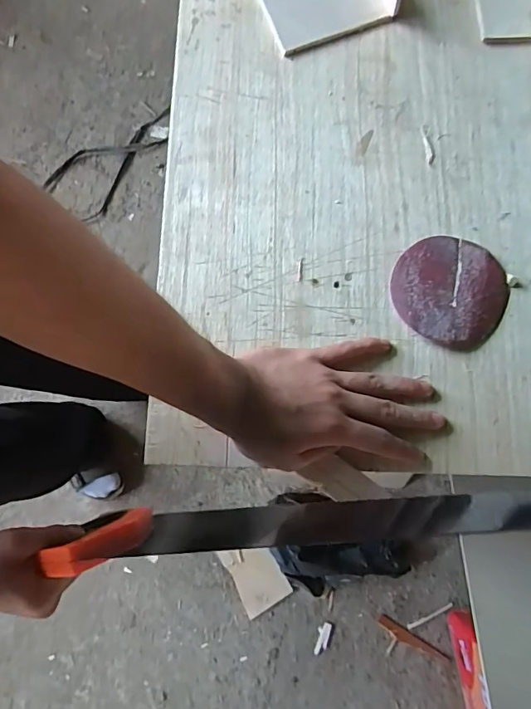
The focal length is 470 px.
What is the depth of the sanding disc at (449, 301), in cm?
40.1
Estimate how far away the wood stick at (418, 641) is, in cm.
105.3
